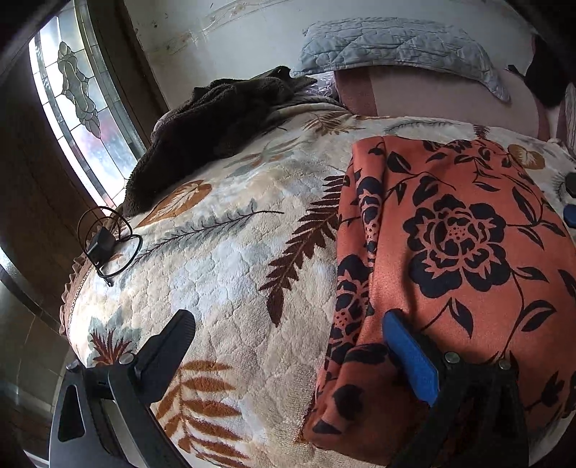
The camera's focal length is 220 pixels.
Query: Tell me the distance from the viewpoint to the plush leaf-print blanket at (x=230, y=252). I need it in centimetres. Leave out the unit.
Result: 22.2
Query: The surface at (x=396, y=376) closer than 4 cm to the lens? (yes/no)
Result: No.
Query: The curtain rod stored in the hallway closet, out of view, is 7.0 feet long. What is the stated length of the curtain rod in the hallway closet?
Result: 7.0 feet
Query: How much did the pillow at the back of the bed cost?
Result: The photo can't tell us what the pillow cost.
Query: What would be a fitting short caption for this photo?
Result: Floral fabric on a leaf-print bed
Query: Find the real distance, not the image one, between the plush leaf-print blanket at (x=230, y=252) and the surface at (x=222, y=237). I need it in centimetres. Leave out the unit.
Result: 3.4
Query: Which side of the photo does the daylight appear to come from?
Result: Daylight comes in from the left side.
